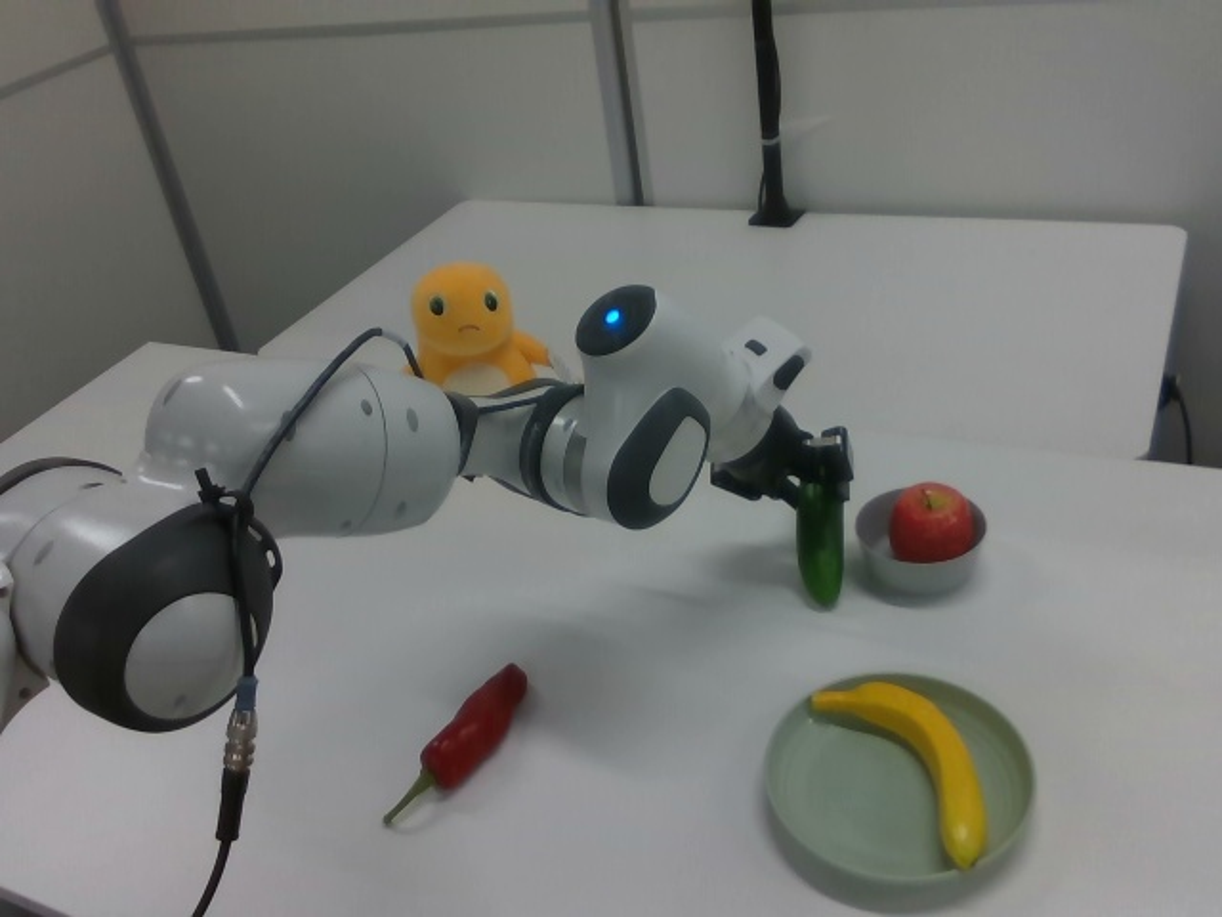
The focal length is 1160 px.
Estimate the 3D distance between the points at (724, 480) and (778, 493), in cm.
5.6
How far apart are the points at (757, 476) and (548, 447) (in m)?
0.211
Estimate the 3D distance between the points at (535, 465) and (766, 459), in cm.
21.0
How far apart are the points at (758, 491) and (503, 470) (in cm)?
29.3
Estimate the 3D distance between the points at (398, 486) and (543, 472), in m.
0.225
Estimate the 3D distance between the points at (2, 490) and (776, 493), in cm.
66.7
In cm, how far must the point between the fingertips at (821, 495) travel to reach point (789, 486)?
3.3
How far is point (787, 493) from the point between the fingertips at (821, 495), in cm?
3.6
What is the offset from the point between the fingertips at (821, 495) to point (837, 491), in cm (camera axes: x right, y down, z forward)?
0.8, -0.5, -3.6
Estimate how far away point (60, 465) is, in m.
0.669
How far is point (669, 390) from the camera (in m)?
0.865
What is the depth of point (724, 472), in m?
1.078
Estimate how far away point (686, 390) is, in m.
0.878
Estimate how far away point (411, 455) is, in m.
0.687
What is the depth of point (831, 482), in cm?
106.4
